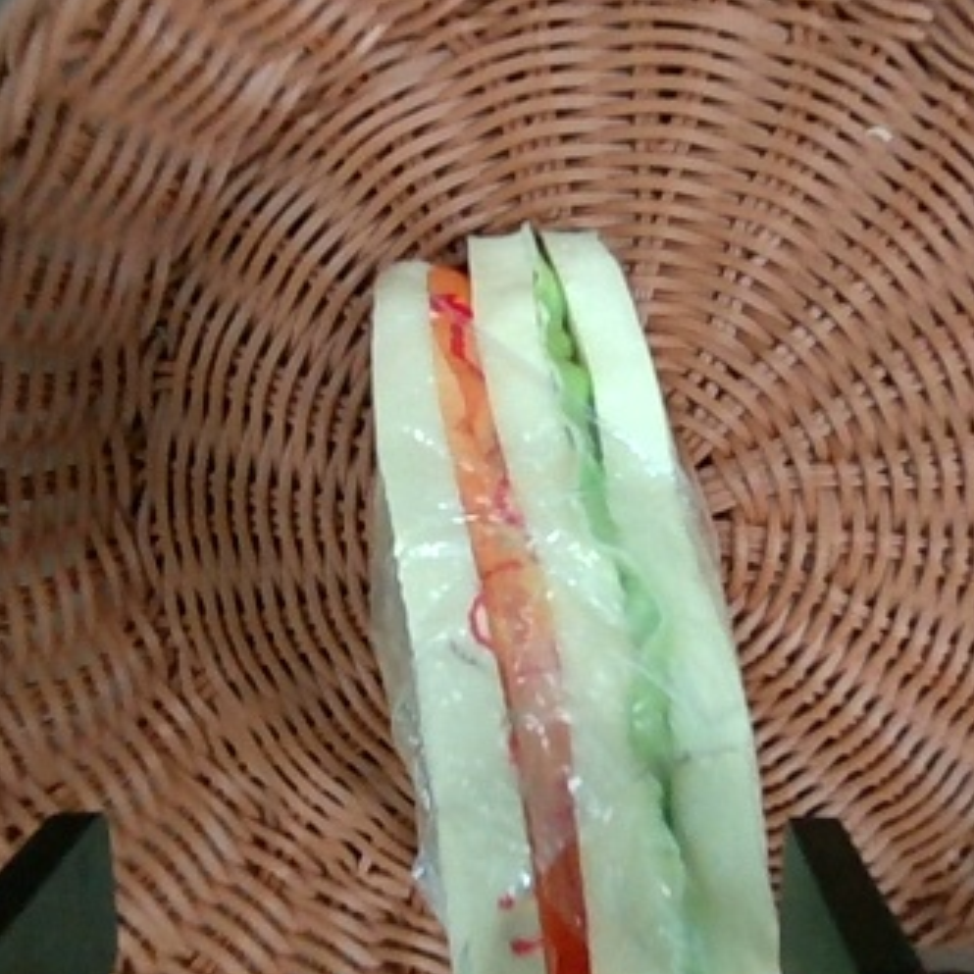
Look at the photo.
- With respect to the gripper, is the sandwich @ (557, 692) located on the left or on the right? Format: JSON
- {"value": "right"}
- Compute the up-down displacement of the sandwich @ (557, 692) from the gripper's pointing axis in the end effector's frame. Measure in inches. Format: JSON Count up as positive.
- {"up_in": 0.7}
